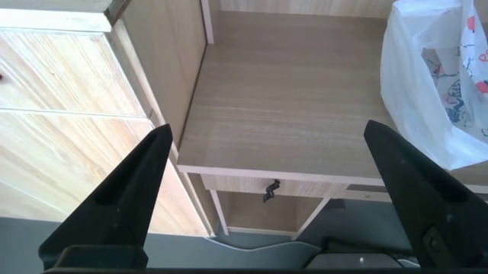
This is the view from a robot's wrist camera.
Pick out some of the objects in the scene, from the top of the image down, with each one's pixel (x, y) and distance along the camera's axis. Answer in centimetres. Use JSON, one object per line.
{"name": "white plastic bag", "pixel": [434, 68], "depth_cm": 55.7}
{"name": "wooden cabinet", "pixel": [82, 83], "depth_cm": 29.8}
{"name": "wooden cabinet", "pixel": [287, 92], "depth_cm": 52.5}

